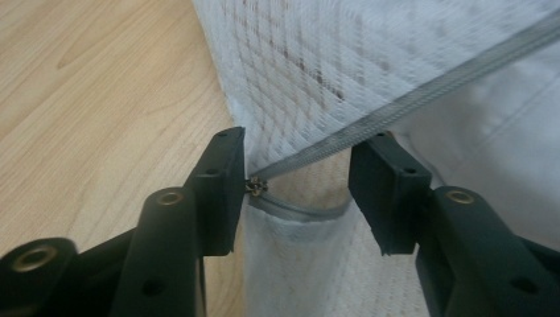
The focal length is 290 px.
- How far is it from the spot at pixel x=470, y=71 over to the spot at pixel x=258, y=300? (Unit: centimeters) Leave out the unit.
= 12
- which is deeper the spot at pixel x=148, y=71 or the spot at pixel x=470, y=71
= spot at pixel x=148, y=71
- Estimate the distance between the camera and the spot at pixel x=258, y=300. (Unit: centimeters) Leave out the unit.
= 13
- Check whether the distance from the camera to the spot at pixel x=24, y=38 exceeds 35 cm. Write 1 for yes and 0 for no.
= 0
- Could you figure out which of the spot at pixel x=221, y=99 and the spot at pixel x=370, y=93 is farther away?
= spot at pixel x=221, y=99
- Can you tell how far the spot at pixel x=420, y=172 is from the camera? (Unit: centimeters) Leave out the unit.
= 7
